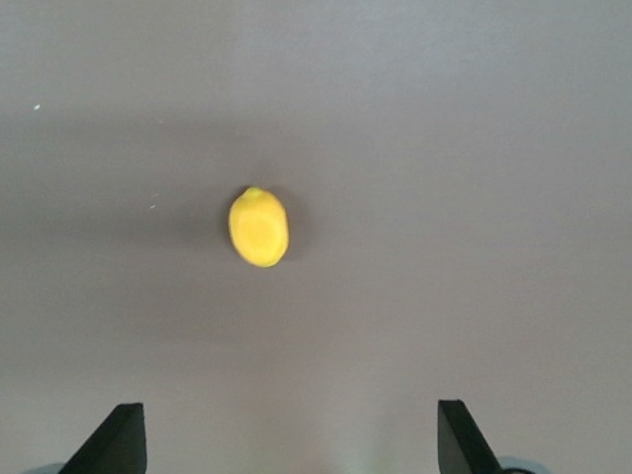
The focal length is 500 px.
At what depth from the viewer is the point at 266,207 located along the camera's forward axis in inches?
20.84

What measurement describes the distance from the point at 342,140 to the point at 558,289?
1.086 feet

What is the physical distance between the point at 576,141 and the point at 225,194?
0.405 meters

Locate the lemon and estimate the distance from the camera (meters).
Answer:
(258, 228), 0.530 meters

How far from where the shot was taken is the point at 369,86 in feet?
1.754

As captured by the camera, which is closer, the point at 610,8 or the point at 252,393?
the point at 610,8

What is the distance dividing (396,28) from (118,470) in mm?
494

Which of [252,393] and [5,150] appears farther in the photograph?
[252,393]

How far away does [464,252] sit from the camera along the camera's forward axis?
1.965ft

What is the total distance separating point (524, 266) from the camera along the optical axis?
0.606 meters

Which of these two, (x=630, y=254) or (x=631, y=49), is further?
(x=630, y=254)

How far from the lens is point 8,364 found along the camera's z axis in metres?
0.640

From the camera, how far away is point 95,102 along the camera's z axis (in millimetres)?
536

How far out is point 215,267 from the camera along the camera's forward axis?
601mm

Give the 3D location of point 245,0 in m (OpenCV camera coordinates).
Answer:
(-0.072, -0.242, 0.505)

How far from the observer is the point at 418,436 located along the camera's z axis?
2.255 feet

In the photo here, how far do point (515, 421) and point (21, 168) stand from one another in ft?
2.305

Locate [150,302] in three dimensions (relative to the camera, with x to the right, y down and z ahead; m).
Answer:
(-0.203, 0.080, 0.615)
